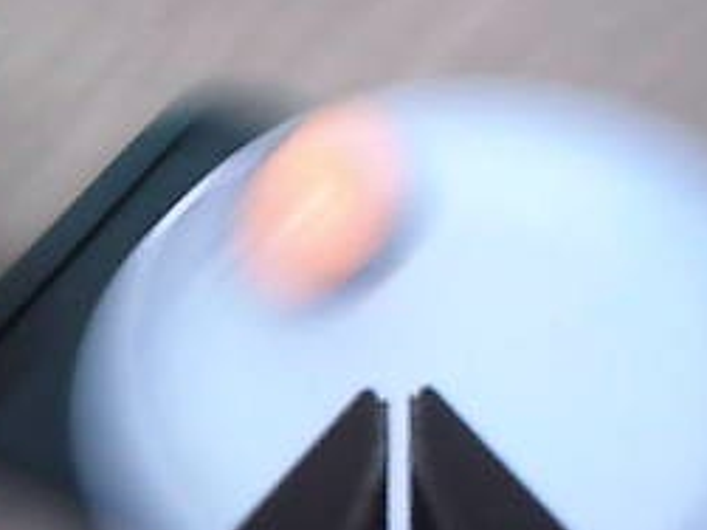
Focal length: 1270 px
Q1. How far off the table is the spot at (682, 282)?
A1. About 1.5 cm.

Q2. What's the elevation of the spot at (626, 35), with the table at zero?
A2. About 0.0 cm.

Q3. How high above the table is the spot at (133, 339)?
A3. About 2.7 cm.

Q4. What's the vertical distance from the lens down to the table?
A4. About 29.8 cm.

